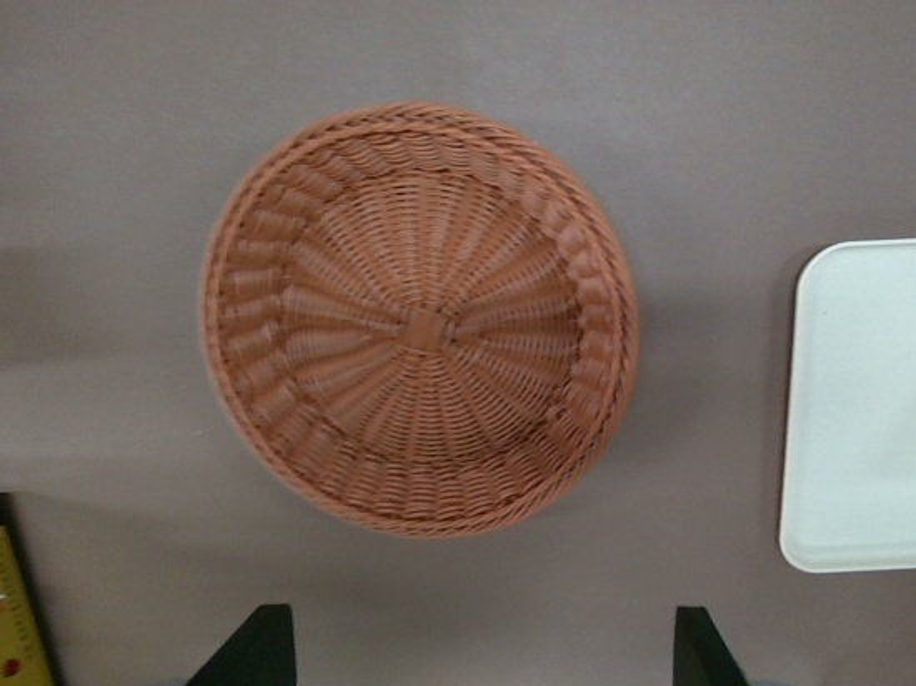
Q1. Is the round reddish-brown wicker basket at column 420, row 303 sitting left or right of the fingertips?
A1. For the round reddish-brown wicker basket at column 420, row 303, it's left.

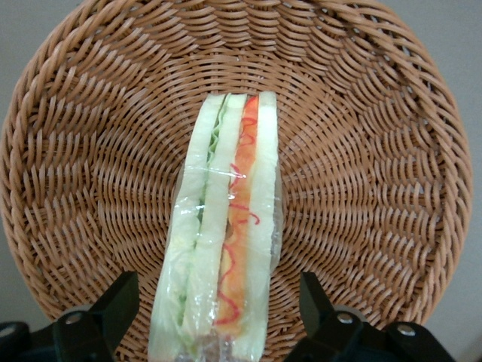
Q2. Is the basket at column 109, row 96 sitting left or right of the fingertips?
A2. For the basket at column 109, row 96, it's left.

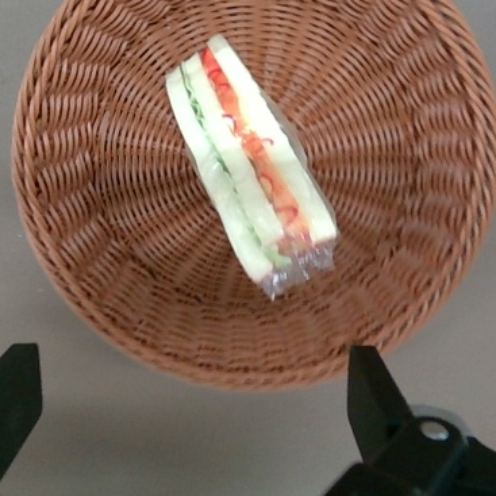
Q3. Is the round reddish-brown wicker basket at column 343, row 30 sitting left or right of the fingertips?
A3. For the round reddish-brown wicker basket at column 343, row 30, it's right.

